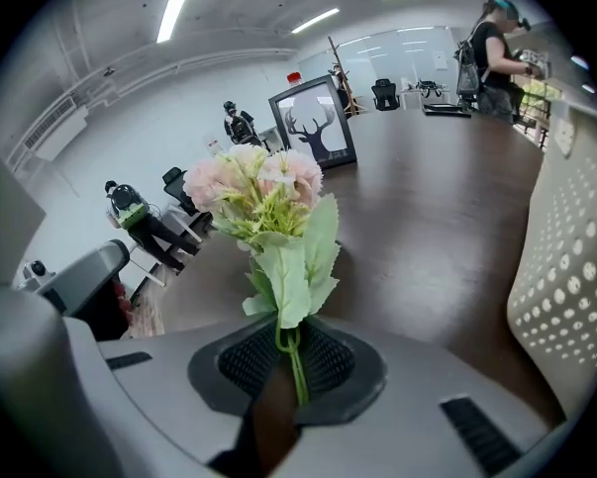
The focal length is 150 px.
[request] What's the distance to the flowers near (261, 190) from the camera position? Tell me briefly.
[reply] That's 9.9 centimetres.
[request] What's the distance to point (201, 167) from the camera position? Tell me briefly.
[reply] That's 9.5 centimetres.
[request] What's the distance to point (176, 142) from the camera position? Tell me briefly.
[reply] That's 210.4 centimetres.
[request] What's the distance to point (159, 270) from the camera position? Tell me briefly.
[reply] That's 217.6 centimetres.
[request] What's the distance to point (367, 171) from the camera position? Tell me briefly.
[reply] That's 26.2 centimetres.
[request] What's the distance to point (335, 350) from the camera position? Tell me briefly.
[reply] That's 6.2 centimetres.
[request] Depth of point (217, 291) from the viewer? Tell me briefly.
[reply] Close to 20.2 centimetres.
